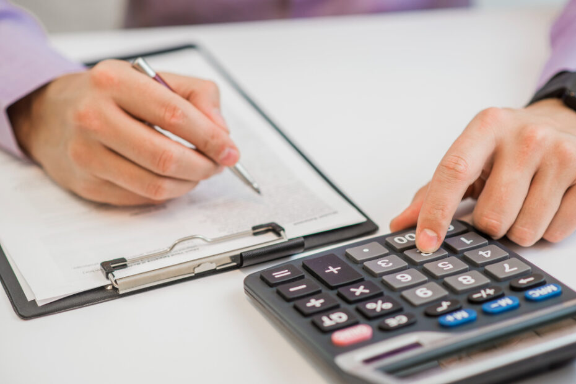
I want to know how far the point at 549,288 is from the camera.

Approx. 48.3 cm.

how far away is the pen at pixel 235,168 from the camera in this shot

Approx. 60.6 cm.

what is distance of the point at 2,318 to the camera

Approx. 50.8 cm.

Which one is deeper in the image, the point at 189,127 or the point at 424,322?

The point at 189,127.

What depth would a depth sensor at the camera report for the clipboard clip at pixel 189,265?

Approx. 53.6 cm.

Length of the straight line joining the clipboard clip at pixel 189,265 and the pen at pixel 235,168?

Approx. 9.4 cm.

